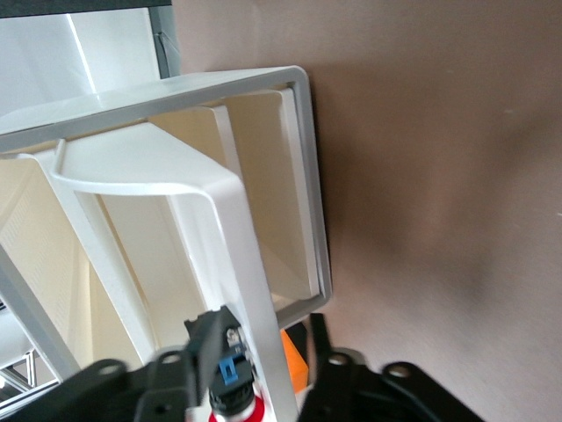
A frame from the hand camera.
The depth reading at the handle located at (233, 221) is 121 millimetres.
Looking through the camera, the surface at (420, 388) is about 100 millimetres away.
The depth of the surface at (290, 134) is 334 millimetres.
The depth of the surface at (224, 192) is 118 millimetres.
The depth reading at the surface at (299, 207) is 371 millimetres.
